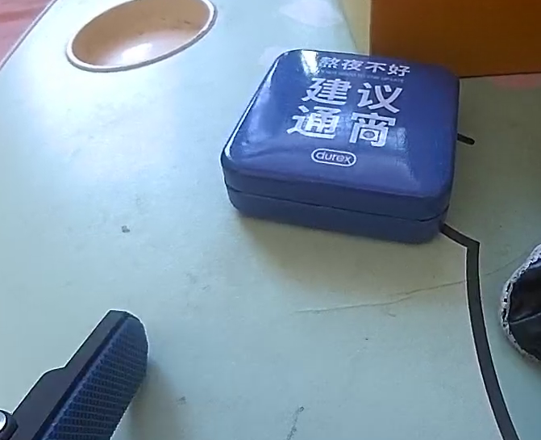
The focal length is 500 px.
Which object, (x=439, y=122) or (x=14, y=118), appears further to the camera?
(x=14, y=118)

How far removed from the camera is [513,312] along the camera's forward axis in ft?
0.355

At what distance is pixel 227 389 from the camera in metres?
0.116

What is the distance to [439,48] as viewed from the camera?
0.167 metres

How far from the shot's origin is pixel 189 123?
0.183 meters

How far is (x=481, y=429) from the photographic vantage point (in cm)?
10.0

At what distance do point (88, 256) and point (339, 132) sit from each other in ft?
0.281

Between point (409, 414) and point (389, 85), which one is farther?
point (389, 85)

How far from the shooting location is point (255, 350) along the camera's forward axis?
0.400 feet

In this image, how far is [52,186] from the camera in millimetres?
169

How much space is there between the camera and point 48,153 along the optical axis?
0.181 meters

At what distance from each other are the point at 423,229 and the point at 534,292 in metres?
0.035

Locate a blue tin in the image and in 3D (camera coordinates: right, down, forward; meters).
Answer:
(347, 141), at (0.021, -0.022, 0.134)

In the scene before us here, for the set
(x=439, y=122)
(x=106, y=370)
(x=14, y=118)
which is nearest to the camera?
(x=106, y=370)

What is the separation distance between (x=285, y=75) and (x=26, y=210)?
4.07 inches

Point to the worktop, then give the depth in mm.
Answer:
[275,391], 114 mm

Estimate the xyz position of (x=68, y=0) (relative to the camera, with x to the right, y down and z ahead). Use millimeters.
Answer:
(-134, -135, 275)

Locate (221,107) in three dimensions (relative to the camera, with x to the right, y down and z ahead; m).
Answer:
(-0.020, -0.043, 0.187)

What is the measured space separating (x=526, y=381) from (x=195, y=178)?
117mm
